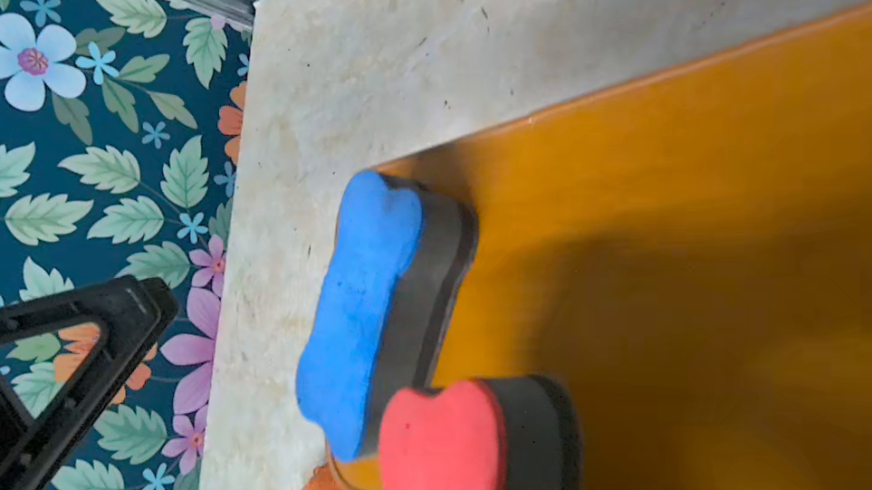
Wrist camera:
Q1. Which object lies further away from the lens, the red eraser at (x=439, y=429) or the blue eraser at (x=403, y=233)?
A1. the blue eraser

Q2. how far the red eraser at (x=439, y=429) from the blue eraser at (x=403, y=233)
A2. about 0.066 meters

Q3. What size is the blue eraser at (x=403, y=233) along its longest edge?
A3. about 0.075 meters

